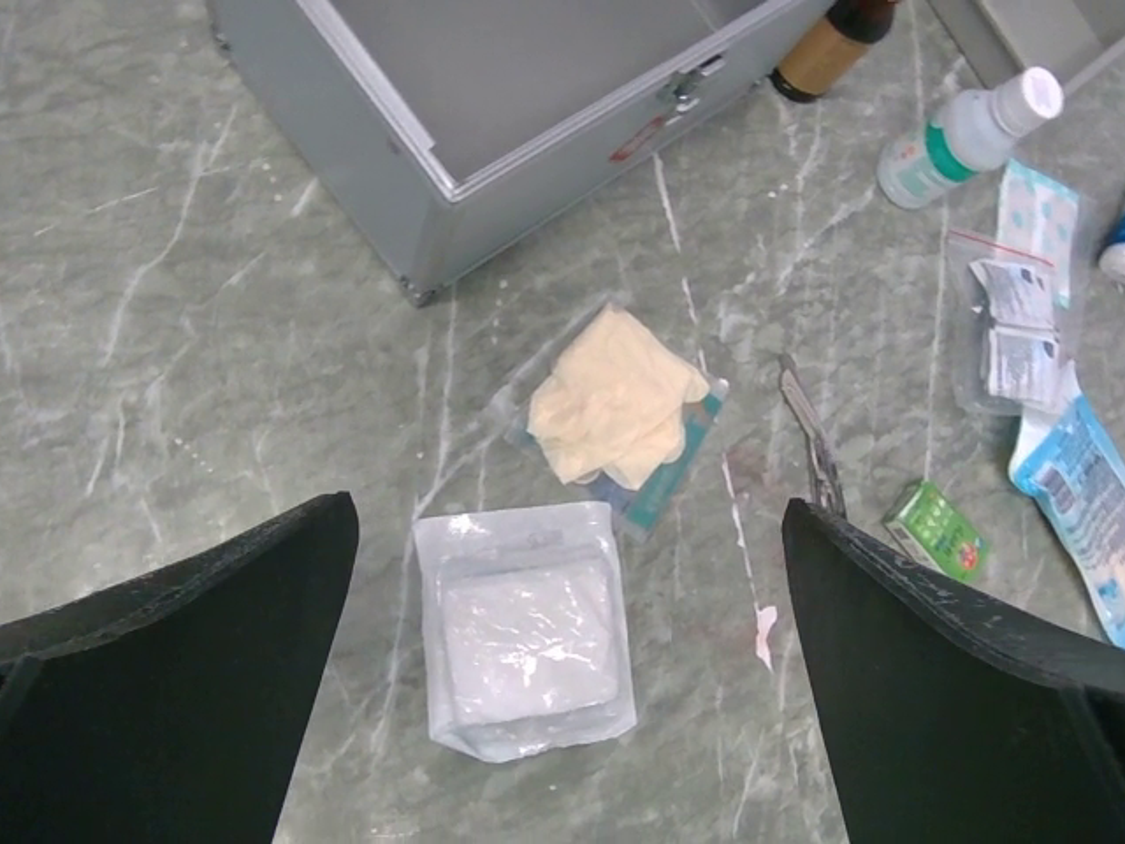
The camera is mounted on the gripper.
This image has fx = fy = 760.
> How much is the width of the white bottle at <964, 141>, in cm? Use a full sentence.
The white bottle at <964, 141> is approximately 4.4 centimetres in width.
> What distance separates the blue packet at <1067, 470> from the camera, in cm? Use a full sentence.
The blue packet at <1067, 470> appears at a camera distance of 46.1 centimetres.
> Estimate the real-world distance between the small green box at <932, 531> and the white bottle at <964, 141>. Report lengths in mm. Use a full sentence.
The Euclidean distance from the small green box at <932, 531> to the white bottle at <964, 141> measures 214 millimetres.
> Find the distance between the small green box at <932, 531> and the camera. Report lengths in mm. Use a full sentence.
Along the camera's viewing axis, the small green box at <932, 531> is 417 millimetres out.
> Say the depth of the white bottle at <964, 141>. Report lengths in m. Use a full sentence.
The camera sees the white bottle at <964, 141> at a depth of 0.412 metres.
